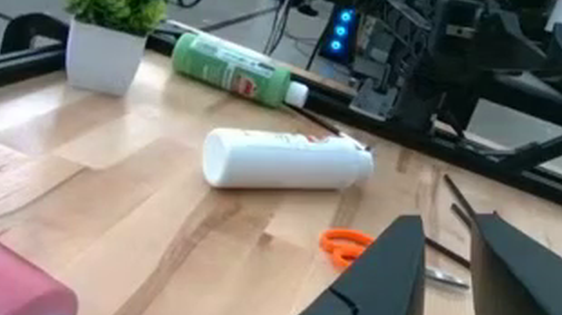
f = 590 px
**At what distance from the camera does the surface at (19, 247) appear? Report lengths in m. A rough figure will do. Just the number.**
0.39

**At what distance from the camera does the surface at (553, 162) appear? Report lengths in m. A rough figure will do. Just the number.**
0.81

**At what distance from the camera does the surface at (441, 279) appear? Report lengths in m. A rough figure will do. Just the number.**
0.47

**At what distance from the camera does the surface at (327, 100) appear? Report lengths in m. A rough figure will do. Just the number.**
0.78

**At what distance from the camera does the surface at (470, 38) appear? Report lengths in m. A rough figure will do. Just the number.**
0.56

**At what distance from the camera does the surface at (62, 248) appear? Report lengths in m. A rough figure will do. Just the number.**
0.39

